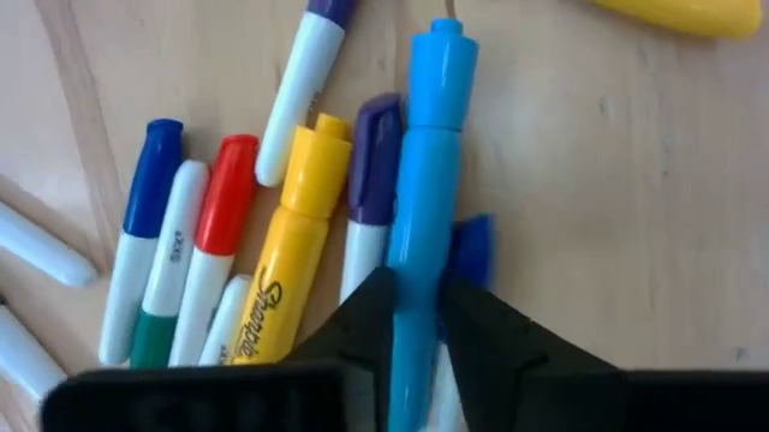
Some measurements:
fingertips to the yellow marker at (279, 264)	1.6 in
